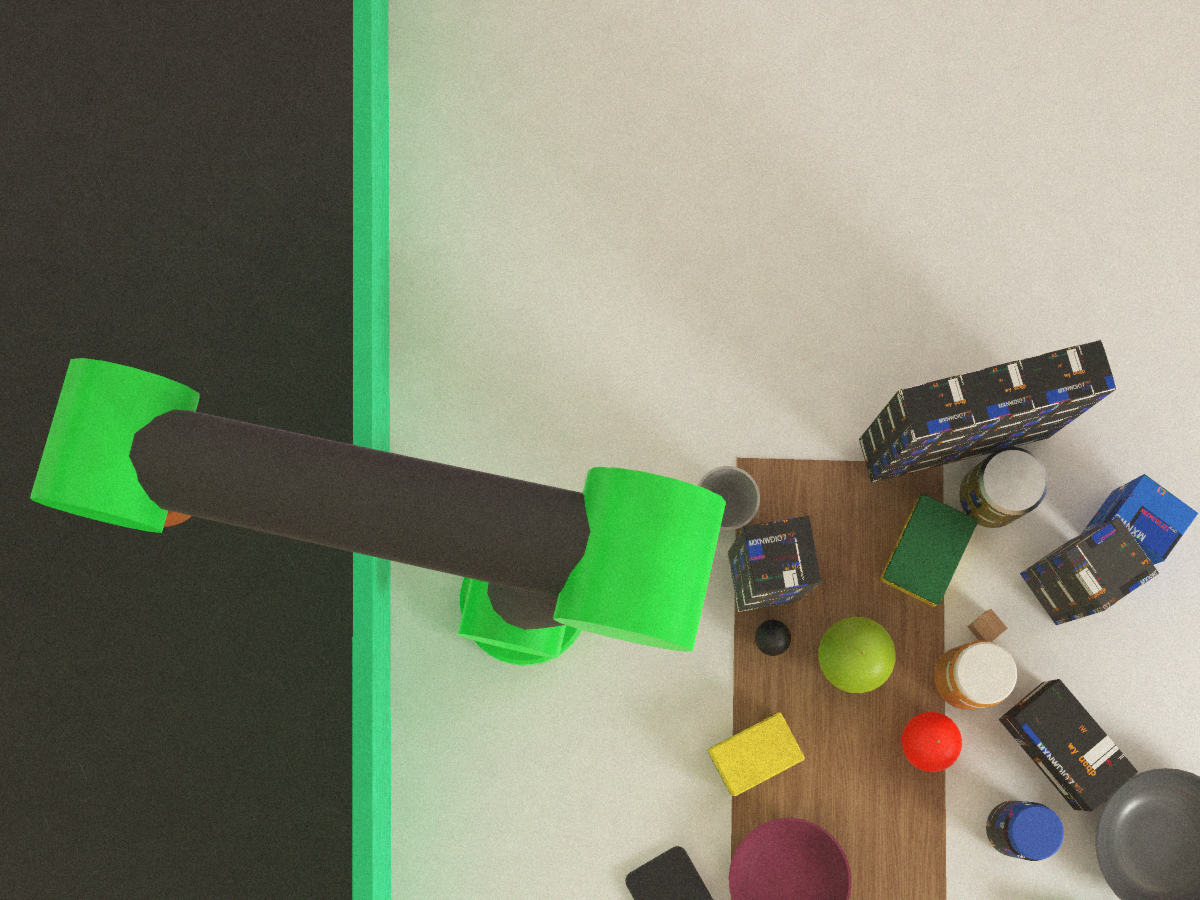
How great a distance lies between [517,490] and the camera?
1.327 metres

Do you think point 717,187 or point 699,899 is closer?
point 699,899

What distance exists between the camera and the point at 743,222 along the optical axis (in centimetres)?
202.4

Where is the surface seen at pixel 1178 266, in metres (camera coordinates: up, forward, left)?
(0.212, 2.016, -0.670)

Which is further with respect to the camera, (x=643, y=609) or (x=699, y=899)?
(x=699, y=899)

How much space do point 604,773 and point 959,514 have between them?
486 mm

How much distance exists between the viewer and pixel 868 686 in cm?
186.9

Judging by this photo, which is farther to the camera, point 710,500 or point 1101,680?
point 1101,680

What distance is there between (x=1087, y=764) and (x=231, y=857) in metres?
1.511

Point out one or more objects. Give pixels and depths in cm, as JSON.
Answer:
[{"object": "can", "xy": [1003, 487], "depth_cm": 185.7}, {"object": "box", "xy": [985, 410], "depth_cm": 171.3}]

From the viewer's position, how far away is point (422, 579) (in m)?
1.948

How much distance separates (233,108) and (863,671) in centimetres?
171.6

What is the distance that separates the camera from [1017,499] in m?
1.855

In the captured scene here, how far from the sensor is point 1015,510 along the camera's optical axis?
1853 millimetres

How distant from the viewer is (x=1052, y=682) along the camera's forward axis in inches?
73.71

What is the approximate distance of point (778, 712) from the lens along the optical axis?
1.921 metres

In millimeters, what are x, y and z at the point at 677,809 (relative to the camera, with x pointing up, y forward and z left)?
(-393, 1904, -85)

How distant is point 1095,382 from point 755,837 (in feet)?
1.976
